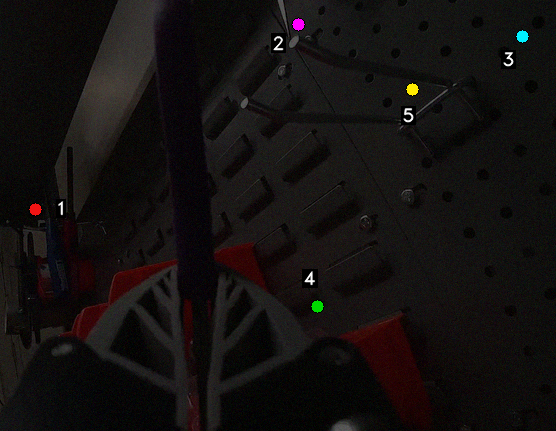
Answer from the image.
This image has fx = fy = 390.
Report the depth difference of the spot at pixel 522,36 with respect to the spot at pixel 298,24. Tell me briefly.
Estimated -11 centimetres.

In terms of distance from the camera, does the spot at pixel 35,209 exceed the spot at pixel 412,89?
Yes.

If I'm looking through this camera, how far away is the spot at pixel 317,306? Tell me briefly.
That's 33 centimetres.

